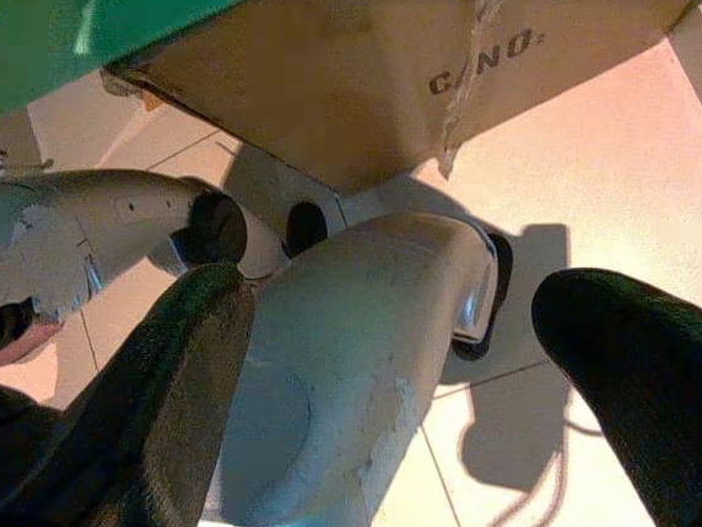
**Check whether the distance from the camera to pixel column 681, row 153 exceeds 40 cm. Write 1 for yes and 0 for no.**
1

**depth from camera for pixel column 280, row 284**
Around 19.9 cm

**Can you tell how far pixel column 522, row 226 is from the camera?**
Around 64.7 cm

